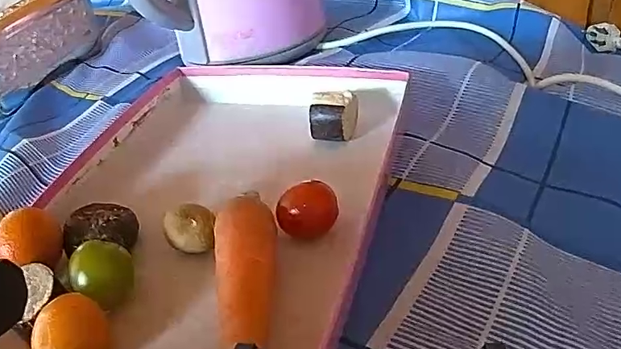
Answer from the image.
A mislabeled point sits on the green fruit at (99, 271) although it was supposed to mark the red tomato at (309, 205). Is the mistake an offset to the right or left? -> Left.
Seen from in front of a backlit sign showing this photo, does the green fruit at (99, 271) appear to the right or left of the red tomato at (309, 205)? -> Left.
